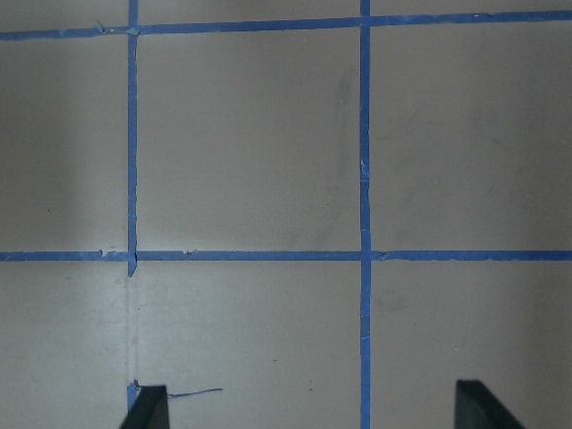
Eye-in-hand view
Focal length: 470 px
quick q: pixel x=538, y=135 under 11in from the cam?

No.

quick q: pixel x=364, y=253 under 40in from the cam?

Yes.

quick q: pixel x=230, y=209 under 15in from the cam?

No.

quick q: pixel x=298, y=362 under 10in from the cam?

No.

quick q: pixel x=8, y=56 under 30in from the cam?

Yes.

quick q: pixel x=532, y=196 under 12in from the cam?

No.

